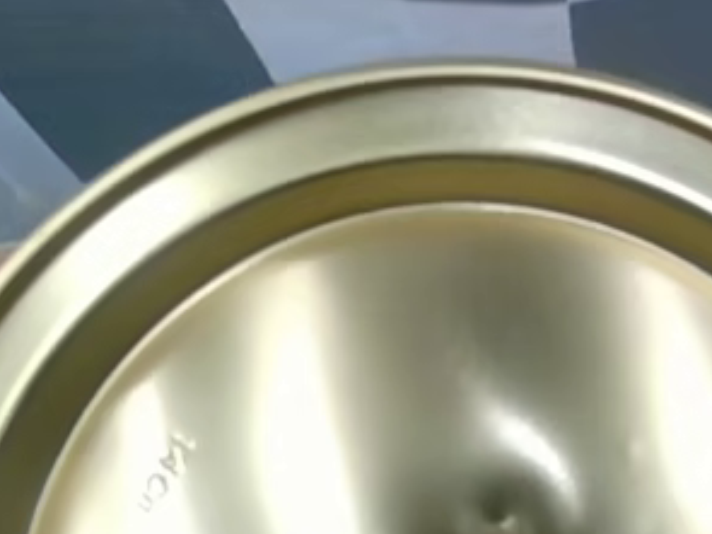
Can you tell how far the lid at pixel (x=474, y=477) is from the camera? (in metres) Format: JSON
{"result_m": 0.150}
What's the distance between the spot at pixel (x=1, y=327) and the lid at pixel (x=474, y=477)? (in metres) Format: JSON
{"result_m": 0.081}
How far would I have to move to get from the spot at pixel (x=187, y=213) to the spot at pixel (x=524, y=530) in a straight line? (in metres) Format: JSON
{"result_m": 0.076}
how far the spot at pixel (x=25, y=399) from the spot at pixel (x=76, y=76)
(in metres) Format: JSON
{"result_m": 0.382}
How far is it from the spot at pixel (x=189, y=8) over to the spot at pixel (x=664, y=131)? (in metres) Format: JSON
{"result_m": 0.346}
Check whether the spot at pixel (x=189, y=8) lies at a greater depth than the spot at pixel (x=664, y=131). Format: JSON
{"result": true}
